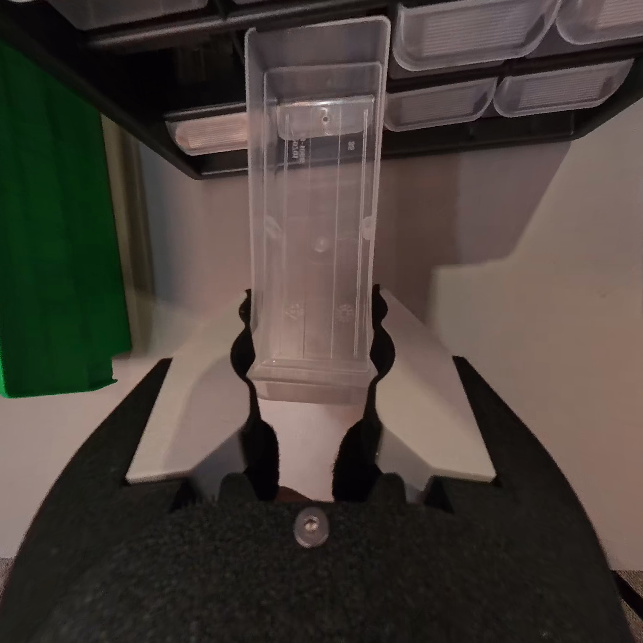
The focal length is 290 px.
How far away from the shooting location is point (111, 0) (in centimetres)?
9.8

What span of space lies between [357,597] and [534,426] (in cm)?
23.6

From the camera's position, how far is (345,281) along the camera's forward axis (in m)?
0.139

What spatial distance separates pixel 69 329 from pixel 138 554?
188 mm

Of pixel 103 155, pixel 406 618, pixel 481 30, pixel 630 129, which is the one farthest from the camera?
pixel 103 155

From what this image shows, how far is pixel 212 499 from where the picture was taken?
0.218 feet

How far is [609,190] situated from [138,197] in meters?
0.337

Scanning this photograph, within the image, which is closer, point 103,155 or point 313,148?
point 313,148

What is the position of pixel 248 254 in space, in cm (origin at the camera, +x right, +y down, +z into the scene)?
(-5.7, -5.2, 22.7)

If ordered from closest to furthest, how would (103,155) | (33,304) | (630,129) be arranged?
(33,304)
(630,129)
(103,155)

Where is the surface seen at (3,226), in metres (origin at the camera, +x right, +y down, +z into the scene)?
(-0.160, -0.048, 0.145)

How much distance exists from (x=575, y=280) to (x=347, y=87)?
19.7 cm

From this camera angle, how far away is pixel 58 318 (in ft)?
0.568

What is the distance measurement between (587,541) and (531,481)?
0.036ft

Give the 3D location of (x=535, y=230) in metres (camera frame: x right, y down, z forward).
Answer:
(0.148, -0.063, 0.207)

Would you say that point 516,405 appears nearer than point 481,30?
No

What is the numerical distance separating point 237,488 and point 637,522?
1.039ft

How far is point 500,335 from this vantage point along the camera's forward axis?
0.216 m

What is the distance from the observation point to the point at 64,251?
181 millimetres

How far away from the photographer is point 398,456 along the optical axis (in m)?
0.069

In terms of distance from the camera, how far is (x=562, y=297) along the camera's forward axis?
0.210 metres

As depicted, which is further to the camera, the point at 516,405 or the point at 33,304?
the point at 516,405

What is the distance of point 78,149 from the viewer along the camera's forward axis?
0.652ft
